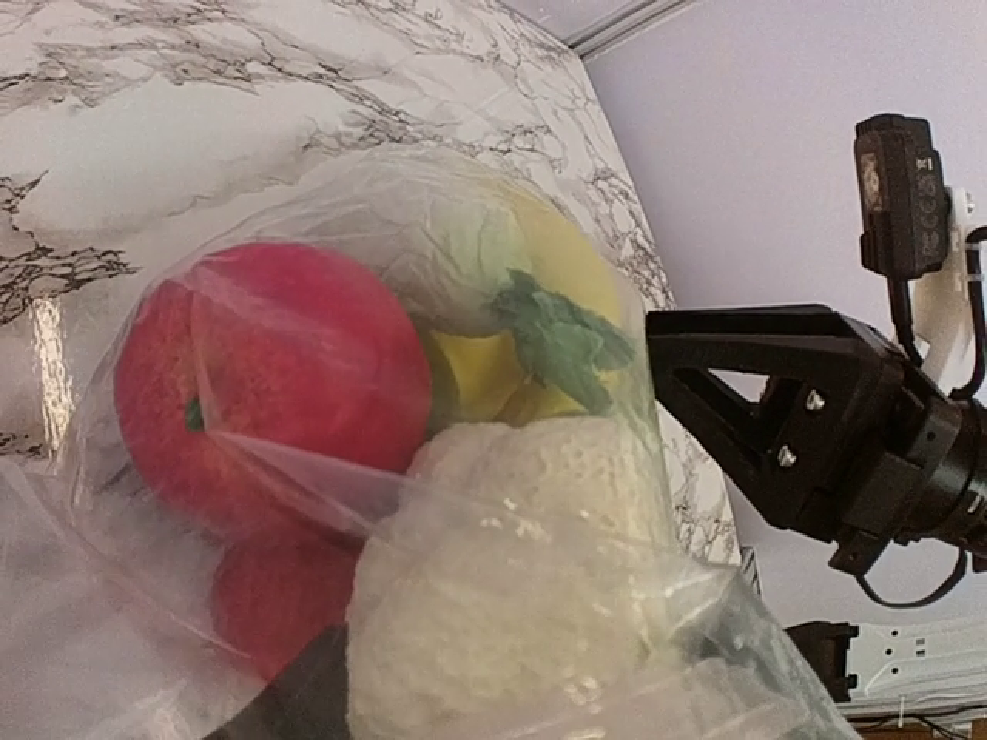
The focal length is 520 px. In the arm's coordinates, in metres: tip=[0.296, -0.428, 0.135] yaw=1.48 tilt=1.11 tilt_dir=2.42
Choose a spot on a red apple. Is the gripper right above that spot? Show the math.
Red apple: pixel (270, 378)
Going straight down, the gripper lands at: (256, 607)
Gap right in the picture ≈ -0.029 m, ignoring height (the point only appears right of the landing spot because of the viewpoint)
Gap up in the picture ≈ 0.067 m
Picture right, in the arm's axes = (cos(yaw), sin(yaw)) = (cos(1.48), sin(1.48)) = (0.091, 0.996)
Picture up, in the arm's axes = (-sin(yaw), cos(yaw)) = (-0.996, 0.091)
Move = gap right · picture right + gap up · picture up = -0.029 · (0.091, 0.996) + 0.067 · (-0.996, 0.091) = (-0.069, -0.023) m
Target = tip + move = (0.296, -0.428) + (-0.069, -0.023) = (0.227, -0.451) m
Length of the move = √((-0.069)² + (-0.023)²) = 0.073 m
Lined up (within 0.02 m)? 0.073 ≥ 0.02, so no
